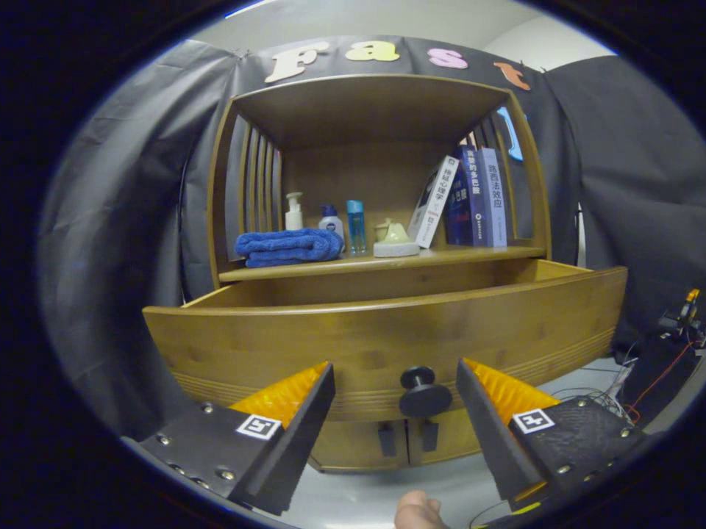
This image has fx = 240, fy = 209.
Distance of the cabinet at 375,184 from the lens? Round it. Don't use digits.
Sixty-six centimetres
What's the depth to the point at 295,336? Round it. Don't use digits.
Sixteen centimetres
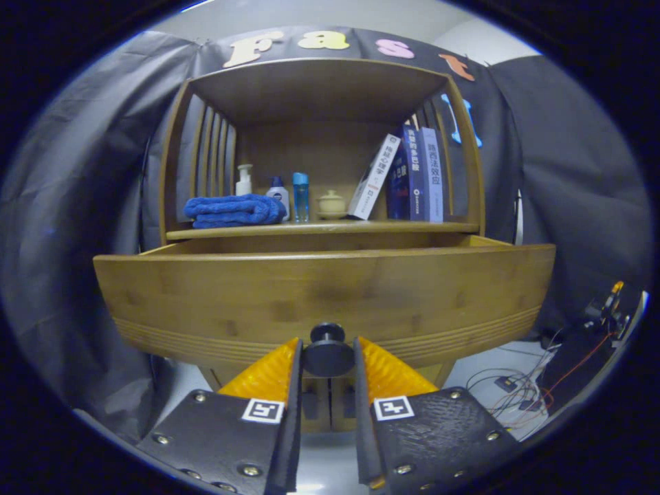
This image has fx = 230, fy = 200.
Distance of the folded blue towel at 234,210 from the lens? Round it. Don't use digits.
Thirty-six centimetres
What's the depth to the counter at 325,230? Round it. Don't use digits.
Thirty-two centimetres
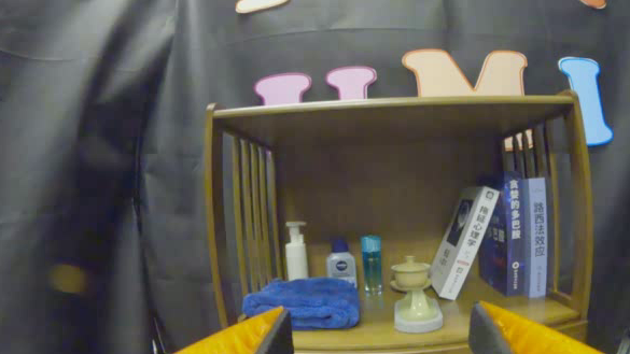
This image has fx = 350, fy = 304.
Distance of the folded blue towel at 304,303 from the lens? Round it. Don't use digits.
Fifty-two centimetres
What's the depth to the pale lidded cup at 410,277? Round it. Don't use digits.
Sixty-seven centimetres
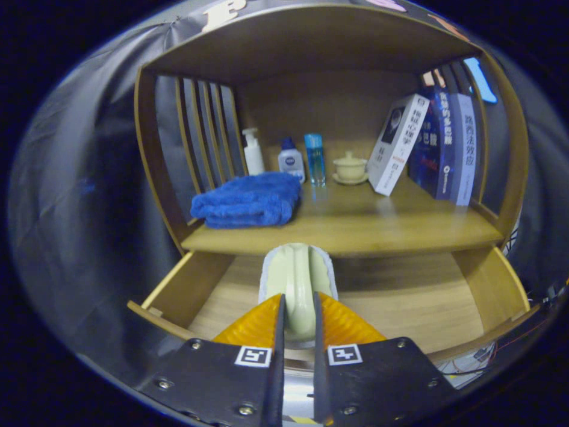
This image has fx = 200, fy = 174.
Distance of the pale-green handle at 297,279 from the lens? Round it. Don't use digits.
Fourteen centimetres
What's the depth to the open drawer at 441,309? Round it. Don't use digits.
Nineteen centimetres
